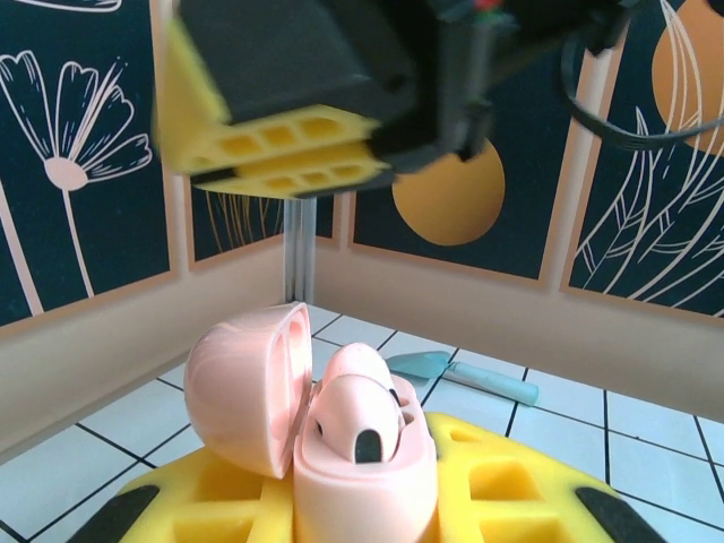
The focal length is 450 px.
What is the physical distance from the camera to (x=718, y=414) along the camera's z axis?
0.588m

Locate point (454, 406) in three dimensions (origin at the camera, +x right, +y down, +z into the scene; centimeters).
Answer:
(11.2, 15.7, 53.0)

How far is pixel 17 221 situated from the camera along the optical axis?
41.1 cm

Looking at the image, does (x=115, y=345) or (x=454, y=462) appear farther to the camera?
(x=115, y=345)

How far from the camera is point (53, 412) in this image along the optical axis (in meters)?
0.468

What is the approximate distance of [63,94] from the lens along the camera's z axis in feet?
1.392

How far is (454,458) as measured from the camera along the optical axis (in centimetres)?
6.9

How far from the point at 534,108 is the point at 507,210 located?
14.3 centimetres

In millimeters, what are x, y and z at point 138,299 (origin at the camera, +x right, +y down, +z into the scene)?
(-272, 31, 547)

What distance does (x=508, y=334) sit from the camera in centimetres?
69.6

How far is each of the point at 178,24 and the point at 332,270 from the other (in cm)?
70.7

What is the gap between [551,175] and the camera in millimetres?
611

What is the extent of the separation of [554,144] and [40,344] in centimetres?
65.4

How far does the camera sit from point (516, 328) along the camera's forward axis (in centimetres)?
68.8

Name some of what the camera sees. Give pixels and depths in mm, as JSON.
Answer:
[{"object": "pale pink charging case", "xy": [362, 475], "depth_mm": 55}]

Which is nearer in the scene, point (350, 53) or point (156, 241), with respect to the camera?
point (350, 53)

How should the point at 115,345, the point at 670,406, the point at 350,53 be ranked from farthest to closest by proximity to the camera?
the point at 670,406 > the point at 115,345 > the point at 350,53

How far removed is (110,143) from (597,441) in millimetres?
623
